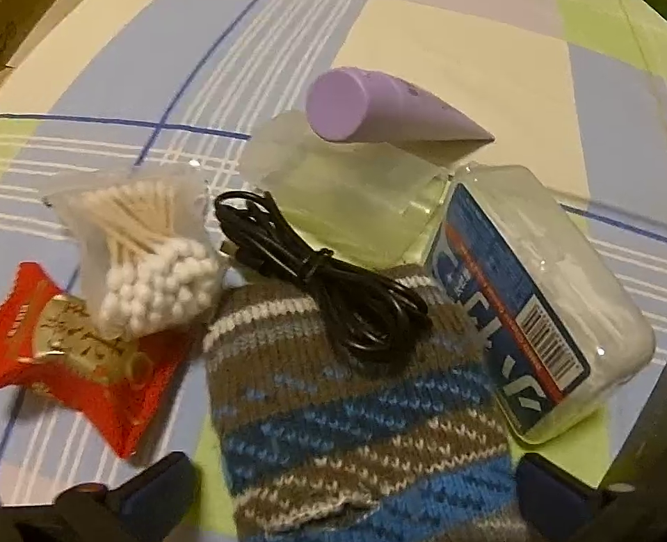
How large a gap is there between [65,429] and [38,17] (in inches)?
44.74

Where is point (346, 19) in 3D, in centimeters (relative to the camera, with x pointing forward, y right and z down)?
(30.7, 0.6, -16.2)

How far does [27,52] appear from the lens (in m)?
0.851

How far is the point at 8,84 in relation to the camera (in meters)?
0.266

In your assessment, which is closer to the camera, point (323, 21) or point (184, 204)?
point (184, 204)

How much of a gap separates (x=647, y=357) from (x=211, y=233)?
0.536 ft

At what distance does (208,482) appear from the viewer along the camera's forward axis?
150 mm

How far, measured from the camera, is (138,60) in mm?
274

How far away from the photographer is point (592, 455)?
6.37 inches

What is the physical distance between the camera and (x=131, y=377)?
6.00 inches

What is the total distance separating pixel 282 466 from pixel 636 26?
44.9 centimetres

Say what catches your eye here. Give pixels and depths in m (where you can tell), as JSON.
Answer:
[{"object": "red snack packet", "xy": [70, 357], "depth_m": 0.141}, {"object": "clear plastic case", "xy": [348, 197]}, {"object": "clear swab box", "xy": [536, 302]}, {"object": "coiled black cable", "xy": [327, 281]}, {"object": "purple tube", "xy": [376, 107], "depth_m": 0.174}]

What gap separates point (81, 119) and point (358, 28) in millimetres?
172

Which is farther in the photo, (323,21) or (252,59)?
(323,21)

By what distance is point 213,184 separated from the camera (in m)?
0.223

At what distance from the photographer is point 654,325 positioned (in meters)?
0.196

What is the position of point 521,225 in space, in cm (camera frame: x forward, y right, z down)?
(15.1, 5.7, -1.5)

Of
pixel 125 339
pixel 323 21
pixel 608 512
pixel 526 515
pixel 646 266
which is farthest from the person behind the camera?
pixel 323 21
